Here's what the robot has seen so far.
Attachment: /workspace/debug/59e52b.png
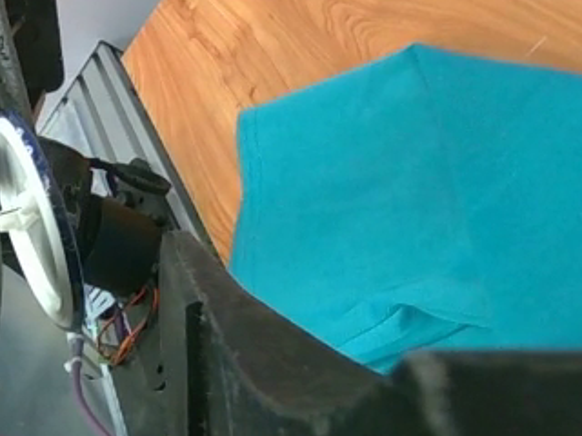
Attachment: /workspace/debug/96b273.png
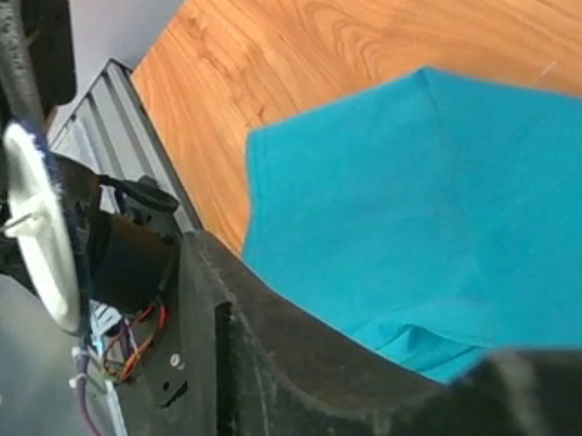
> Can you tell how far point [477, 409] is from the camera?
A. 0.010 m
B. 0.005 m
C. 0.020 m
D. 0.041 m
D.
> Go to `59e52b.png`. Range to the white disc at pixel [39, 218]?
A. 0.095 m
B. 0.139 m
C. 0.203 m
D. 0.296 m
B.
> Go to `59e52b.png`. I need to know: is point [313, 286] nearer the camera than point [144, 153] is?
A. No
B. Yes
B.
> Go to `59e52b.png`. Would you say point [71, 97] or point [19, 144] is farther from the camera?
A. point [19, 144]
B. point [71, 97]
B.
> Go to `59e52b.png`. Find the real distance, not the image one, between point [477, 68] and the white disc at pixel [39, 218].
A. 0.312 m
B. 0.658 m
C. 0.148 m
A.
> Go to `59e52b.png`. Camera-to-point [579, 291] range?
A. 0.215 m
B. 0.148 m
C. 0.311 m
C.
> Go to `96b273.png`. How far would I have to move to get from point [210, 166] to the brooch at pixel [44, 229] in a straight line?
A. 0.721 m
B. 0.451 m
B.
